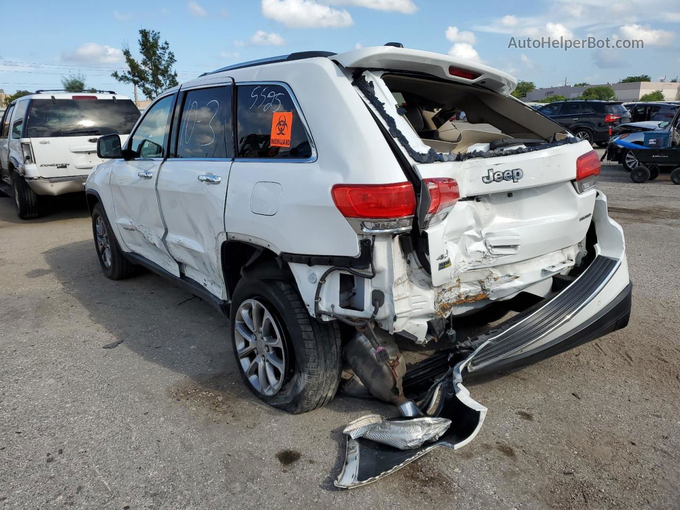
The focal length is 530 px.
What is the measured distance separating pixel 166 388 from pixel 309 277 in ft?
4.87

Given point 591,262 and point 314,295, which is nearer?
point 314,295

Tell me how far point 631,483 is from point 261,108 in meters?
2.71

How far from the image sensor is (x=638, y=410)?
3014mm

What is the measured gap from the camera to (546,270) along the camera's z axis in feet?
9.93

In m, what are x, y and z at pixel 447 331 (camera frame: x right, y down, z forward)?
(0.57, 0.41, 2.80)

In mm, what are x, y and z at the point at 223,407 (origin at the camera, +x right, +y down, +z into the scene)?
(-707, 923, 3189)

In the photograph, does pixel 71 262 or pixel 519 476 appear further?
pixel 71 262

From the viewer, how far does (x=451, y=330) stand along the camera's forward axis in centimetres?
279

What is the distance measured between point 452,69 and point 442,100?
2.50 ft

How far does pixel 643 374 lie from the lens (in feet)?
11.2

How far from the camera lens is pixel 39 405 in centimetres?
329

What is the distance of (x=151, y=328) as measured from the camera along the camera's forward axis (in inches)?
176

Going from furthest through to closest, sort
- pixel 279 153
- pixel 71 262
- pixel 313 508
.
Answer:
pixel 71 262 → pixel 279 153 → pixel 313 508

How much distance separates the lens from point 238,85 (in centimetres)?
328

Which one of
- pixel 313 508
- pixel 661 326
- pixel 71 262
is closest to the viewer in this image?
pixel 313 508

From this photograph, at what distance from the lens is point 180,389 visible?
11.3 feet

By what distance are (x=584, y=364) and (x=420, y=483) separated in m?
1.68

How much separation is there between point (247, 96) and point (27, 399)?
2.37 meters

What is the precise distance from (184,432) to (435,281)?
165cm

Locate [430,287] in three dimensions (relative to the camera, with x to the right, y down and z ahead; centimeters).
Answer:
(44, 16, 256)

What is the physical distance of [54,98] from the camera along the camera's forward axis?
353 inches

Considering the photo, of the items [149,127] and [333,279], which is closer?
[333,279]
